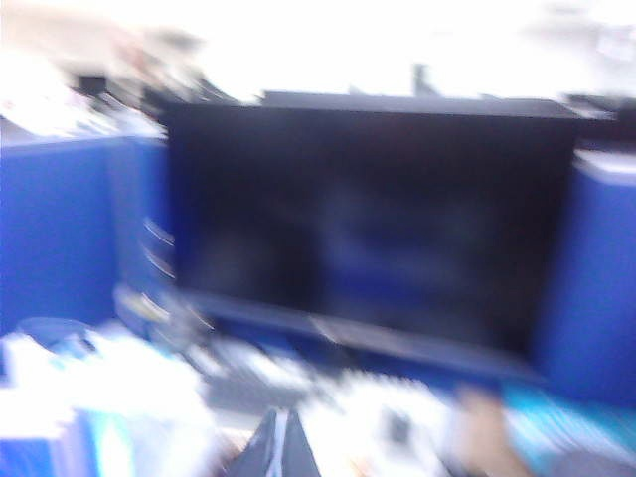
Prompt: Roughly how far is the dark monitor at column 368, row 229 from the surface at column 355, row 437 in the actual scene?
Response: ~316 millimeters

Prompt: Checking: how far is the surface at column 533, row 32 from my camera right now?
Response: ~2071 millimeters

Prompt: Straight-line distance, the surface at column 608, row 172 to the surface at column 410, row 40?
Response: ~1814 millimeters

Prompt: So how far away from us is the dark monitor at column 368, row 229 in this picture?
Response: ~653 millimeters

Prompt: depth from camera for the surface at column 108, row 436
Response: ~666 millimeters

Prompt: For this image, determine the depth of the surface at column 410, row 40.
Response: ~2228 millimeters

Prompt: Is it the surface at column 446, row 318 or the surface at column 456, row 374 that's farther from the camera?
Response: the surface at column 456, row 374

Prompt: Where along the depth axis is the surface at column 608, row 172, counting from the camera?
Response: ~640 millimeters

